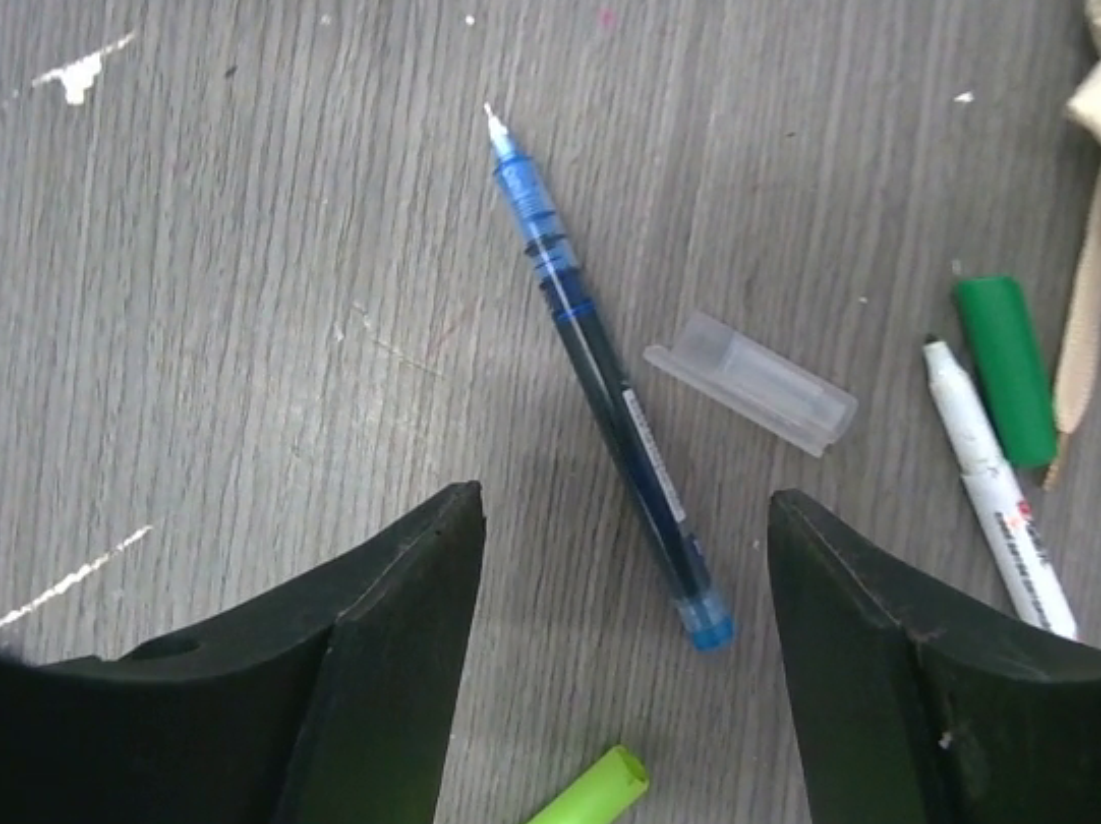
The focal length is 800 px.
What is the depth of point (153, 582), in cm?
17.2
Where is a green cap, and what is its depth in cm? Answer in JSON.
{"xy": [1006, 369], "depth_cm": 16.7}
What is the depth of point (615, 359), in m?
0.168
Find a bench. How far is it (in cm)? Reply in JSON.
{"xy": [239, 318], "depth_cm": 17.0}
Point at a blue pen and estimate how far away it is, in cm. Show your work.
Location: (605, 379)
Edges: (488, 109), (718, 648)
Apparent size = sqrt((718 - 488)^2 + (648 - 109)^2) = 586 px
Real size ≈ 12.3 cm
Distance from the camera = focal length * real size / apparent size = 800 * 12.3 / 586 = 16.8 cm
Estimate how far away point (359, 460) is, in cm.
17.2
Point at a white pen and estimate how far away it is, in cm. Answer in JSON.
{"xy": [998, 491], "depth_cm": 16.9}
